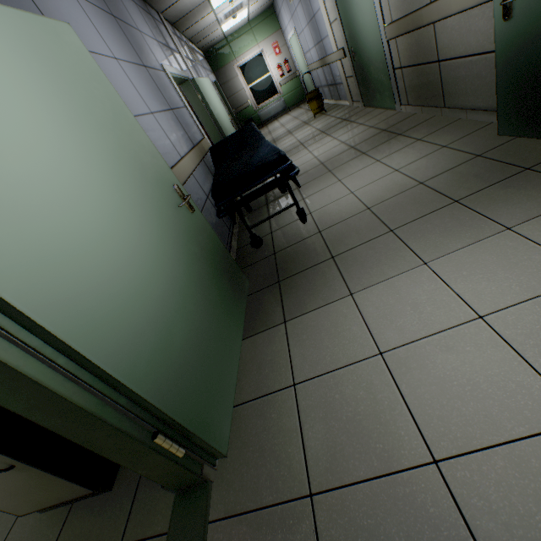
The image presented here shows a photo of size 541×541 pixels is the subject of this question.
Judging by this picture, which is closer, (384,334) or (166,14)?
(384,334)

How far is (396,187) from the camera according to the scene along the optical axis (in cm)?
262

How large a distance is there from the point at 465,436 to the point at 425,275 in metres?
0.90

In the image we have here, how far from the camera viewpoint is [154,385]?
112 centimetres

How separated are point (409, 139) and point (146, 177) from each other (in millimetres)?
3174

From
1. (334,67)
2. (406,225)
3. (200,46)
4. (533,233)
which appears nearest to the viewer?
(533,233)

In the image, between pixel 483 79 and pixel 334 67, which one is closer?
pixel 483 79

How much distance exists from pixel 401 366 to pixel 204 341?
104 cm

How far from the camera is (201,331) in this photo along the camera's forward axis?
1.55m

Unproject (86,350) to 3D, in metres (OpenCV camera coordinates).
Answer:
(-0.62, 0.27, 0.92)

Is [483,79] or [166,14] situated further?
[166,14]

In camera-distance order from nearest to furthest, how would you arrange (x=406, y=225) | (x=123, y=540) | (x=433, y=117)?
(x=123, y=540) < (x=406, y=225) < (x=433, y=117)

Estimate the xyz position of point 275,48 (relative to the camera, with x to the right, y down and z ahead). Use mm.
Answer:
(180, -8575, 10453)

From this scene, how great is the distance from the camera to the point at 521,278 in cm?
137

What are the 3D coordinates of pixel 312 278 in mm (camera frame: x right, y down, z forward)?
(335, 64, 2168)

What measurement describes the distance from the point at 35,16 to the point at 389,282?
2.33 meters

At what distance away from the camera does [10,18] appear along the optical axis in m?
1.15

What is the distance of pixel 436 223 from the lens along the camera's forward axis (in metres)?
1.97

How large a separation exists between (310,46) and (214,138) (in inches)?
175

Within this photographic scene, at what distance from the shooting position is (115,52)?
253 centimetres

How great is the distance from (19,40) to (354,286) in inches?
82.9

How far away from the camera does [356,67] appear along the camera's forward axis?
523 centimetres

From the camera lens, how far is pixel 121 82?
2369mm
